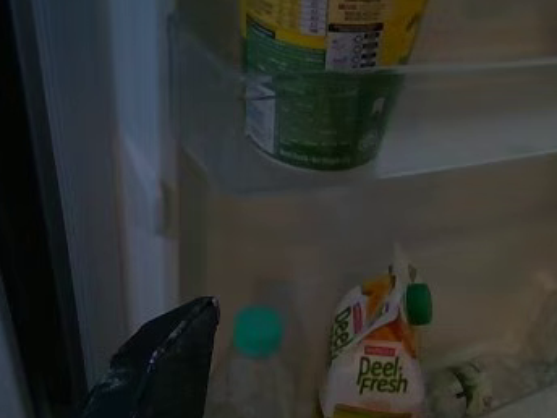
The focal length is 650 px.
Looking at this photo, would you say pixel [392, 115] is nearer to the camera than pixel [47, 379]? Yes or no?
Yes.
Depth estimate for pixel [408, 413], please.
45.4 cm.
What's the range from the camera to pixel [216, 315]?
11.2 cm.
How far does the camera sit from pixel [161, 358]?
8.8 cm.
